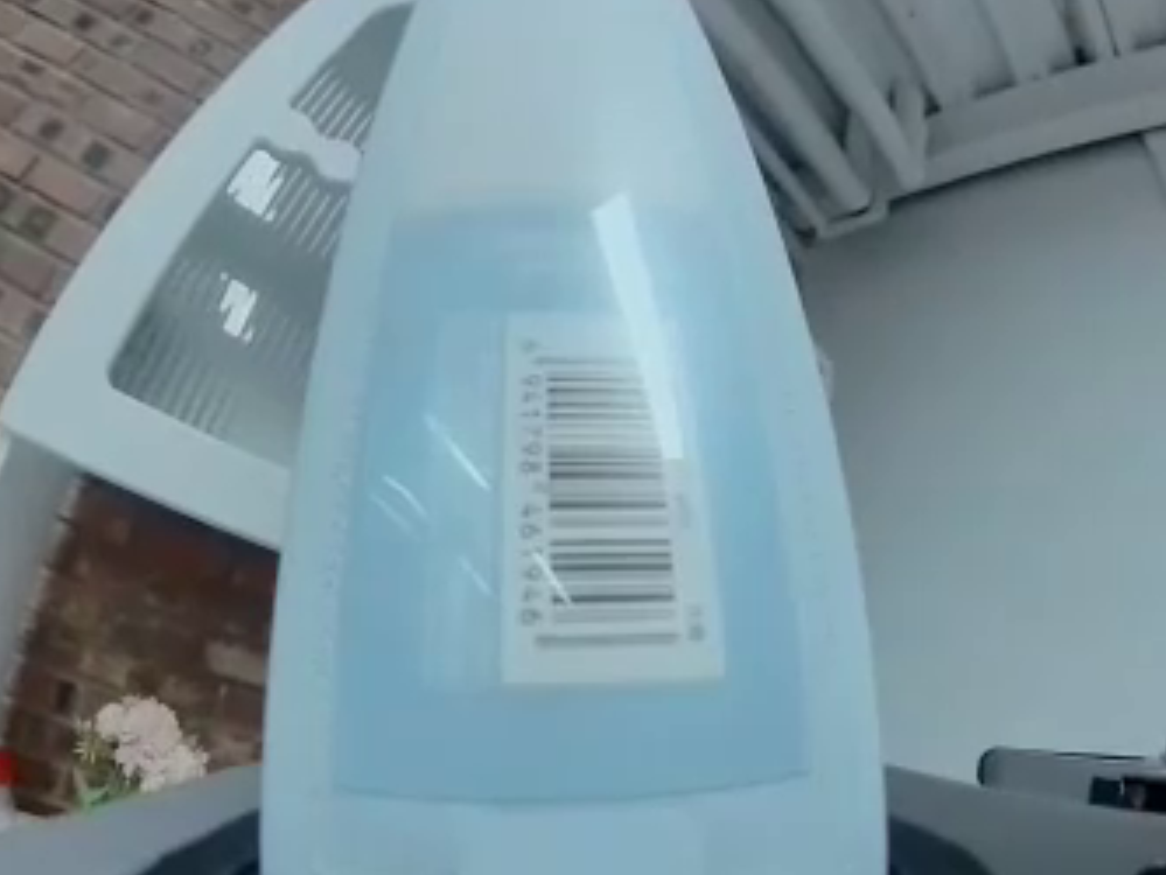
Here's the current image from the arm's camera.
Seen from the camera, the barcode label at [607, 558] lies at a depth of 7 centimetres.
